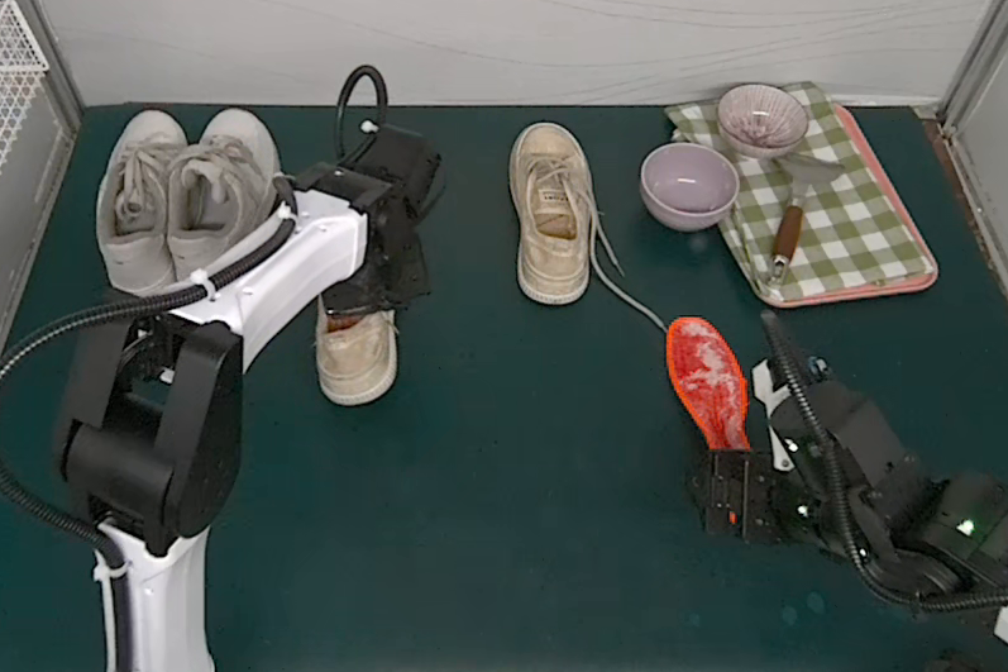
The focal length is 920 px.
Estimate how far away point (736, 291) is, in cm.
107.4
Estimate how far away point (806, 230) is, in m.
1.106
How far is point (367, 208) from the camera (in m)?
0.686
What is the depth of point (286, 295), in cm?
60.8
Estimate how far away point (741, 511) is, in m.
0.703
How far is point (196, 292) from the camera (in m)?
0.546
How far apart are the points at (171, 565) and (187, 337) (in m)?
0.137
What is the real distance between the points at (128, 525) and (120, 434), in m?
0.068
